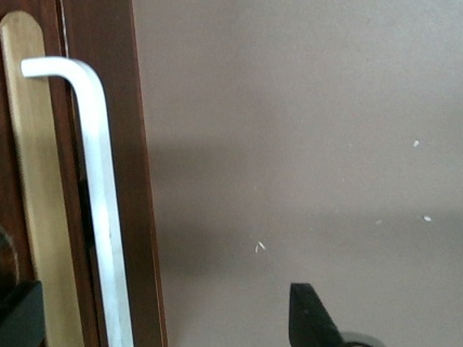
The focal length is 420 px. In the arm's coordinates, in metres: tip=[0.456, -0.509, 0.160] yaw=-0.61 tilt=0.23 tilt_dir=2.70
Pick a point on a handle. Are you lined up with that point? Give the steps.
Handle: pixel (87, 85)
Going straight down, the gripper lands at: (227, 199)
Gap right in the picture ≈ -0.034 m
Gap up in the picture ≈ 0.086 m
Picture right, in the arm's axes = (cos(yaw), sin(yaw)) = (cos(-0.61), sin(-0.61)) = (0.820, -0.573)
Picture up, in the arm's axes = (-sin(yaw), cos(yaw)) = (0.573, 0.820)
Move = gap right × picture right + gap up × picture up = -0.034 × (0.820, -0.573) + 0.086 × (0.573, 0.820) = (0.021, 0.090) m
New position = tip + move = (0.456, -0.509) + (0.021, 0.090) = (0.477, -0.419) m
Length of the move = √(0.021² + 0.090²) = 0.092 m
Lined up (within 0.02 m)? 0.092 ≥ 0.02, so no
